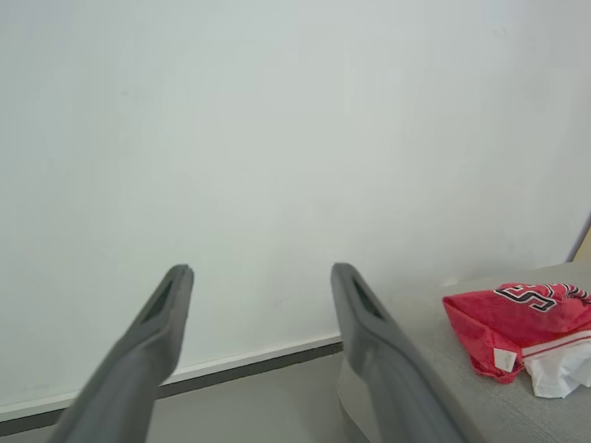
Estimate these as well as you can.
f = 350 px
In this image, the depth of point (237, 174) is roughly 61.5 centimetres.
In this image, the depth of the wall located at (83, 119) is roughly 45.7 centimetres.
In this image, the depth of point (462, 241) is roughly 108.2 centimetres.
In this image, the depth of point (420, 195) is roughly 90.0 centimetres.
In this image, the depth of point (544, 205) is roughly 126.6 centimetres.
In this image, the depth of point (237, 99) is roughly 56.9 centimetres.
